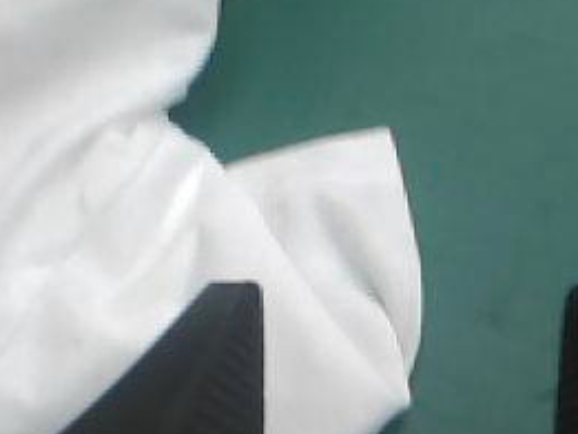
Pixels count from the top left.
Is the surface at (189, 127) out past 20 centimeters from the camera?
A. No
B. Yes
B.
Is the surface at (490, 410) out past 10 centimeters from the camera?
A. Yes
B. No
A.
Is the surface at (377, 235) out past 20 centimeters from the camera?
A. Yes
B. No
A.
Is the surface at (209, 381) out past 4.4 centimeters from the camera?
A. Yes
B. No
A.
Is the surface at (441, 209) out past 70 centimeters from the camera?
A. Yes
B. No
B.
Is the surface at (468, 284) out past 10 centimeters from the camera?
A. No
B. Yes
B.
